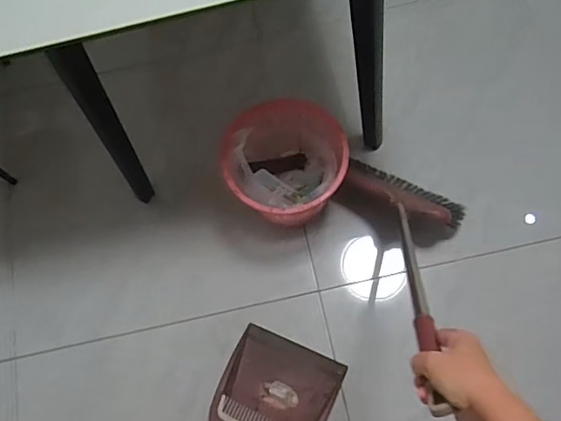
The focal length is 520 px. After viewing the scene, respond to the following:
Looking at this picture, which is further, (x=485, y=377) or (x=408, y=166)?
(x=408, y=166)

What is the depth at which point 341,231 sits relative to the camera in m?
1.435

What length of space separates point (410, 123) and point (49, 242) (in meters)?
1.119

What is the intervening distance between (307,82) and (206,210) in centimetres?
51.0

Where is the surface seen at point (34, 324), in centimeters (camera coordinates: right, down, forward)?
(-67.3, 31.1, 142.8)

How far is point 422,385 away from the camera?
0.516 meters

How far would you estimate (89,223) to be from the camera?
1.522 m

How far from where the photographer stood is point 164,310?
1.427 metres

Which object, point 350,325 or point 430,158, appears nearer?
point 350,325

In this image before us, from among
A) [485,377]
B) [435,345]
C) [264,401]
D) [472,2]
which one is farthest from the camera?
[472,2]

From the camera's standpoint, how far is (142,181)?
4.640 feet

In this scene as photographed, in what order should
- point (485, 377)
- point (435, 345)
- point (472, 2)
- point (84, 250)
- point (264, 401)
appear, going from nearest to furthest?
point (485, 377), point (435, 345), point (264, 401), point (84, 250), point (472, 2)

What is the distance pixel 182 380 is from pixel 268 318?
275 mm

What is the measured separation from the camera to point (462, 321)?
1361 mm

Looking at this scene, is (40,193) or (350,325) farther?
(40,193)

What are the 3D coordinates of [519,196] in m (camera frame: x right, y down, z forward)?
(0.711, -0.043, 1.553)

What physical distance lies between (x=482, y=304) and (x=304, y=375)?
0.503 meters

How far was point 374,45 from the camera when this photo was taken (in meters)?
1.102

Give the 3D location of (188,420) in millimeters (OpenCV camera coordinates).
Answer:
(-233, 534, 1325)

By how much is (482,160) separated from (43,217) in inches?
51.42

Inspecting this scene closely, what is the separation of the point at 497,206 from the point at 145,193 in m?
1.029

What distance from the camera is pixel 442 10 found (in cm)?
166.6

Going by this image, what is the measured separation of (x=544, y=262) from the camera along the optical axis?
1.433m
